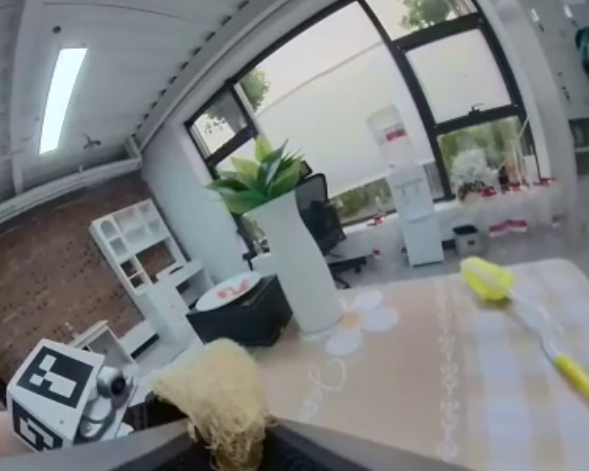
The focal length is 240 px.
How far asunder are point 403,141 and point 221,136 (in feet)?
7.359

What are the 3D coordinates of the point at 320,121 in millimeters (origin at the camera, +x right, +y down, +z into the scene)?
(298, -1239, 2605)

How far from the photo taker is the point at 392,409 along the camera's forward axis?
20.7 cm

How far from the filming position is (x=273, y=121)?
2790mm

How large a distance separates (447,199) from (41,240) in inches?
183.81

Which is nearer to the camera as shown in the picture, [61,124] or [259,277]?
[259,277]

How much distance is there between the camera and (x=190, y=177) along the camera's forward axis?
3213 mm

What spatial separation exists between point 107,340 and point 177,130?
9.660 feet

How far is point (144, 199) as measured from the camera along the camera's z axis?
343.4 centimetres

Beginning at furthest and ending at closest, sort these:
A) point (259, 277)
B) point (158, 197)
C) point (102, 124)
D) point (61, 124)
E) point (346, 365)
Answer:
point (158, 197), point (102, 124), point (61, 124), point (259, 277), point (346, 365)

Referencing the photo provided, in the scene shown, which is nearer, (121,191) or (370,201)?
(370,201)

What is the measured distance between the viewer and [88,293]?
7.539 feet

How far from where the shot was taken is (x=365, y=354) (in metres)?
0.305

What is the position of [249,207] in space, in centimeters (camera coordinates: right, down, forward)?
(-6.9, -4.6, 37.5)

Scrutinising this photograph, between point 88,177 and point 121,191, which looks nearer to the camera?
point 88,177

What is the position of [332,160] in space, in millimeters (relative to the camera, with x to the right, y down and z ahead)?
(427, -830, 2700)

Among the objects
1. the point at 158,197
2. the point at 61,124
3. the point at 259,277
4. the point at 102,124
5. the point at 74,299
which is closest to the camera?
the point at 259,277

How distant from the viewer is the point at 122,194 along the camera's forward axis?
3142mm

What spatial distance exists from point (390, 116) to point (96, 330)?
3.470 m

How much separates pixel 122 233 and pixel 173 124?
167.3cm

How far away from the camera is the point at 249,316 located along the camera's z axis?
0.394 metres

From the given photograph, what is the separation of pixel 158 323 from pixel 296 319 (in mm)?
3001

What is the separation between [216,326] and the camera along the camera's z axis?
439mm
